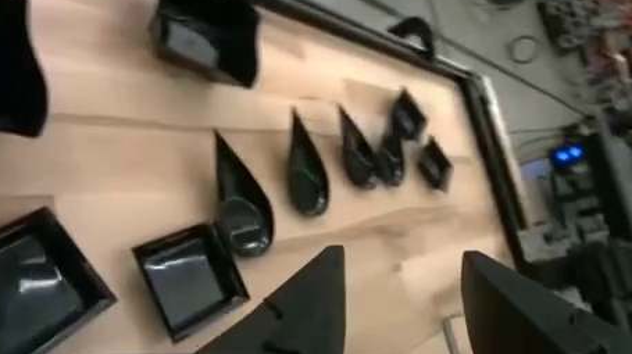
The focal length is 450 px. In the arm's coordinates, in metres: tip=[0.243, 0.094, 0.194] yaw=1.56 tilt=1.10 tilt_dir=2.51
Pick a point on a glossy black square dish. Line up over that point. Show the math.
Glossy black square dish: at (14, 290)
Going straight down, the gripper lands at: (100, 342)
Error right in the image ≈ -0.044 m
Error up in the image ≈ 0.017 m
Image right, in the arm's axes = (cos(yaw), sin(yaw)) = (cos(1.56), sin(1.56)) = (0.011, 1.000)
Image up, in the arm's axes = (-sin(yaw), cos(yaw)) = (-1.000, 0.011)
Move = error right * image right + error up * image up = -0.044 * (0.011, 1.000) + 0.017 * (-1.000, 0.011) = (-0.017, -0.044) m
Target = tip + move = (0.243, 0.094) + (-0.017, -0.044) = (0.226, 0.050) m
Distance to move = sqrt((-0.017)^2 + (-0.044)^2) = 0.047 m
Lined up before the move (within 0.02 m)? 0.047 >= 0.02, so no
